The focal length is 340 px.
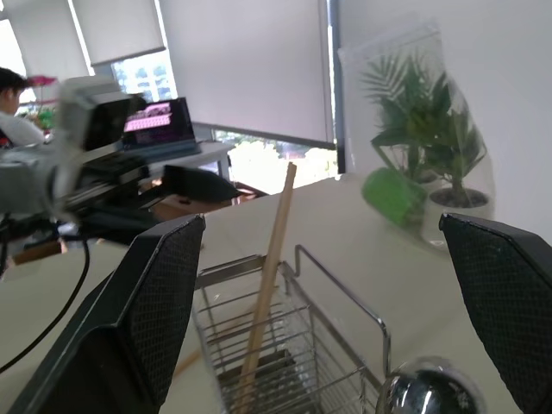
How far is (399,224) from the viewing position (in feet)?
1.842

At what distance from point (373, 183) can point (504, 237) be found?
522mm

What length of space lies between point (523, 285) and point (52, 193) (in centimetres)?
27.4

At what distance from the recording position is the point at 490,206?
22.28 inches

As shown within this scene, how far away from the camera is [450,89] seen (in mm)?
456

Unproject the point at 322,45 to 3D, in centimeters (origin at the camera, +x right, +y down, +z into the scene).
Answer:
(16.4, -51.9, 108.7)

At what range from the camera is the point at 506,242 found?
0.242 ft

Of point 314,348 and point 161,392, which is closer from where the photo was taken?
point 161,392

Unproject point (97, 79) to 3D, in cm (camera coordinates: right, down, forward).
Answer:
(-11.6, -8.4, 22.4)

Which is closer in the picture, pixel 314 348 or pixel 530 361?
pixel 530 361

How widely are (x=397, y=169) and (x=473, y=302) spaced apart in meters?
0.480

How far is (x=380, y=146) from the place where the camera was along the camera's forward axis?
54.3 cm

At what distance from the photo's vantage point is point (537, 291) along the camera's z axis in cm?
6.5

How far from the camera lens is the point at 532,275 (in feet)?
0.218

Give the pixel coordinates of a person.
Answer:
[17, 96]

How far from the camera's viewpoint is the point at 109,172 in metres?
0.255

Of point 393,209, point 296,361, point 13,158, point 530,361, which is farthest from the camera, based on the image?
point 393,209

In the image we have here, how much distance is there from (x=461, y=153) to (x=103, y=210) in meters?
0.470
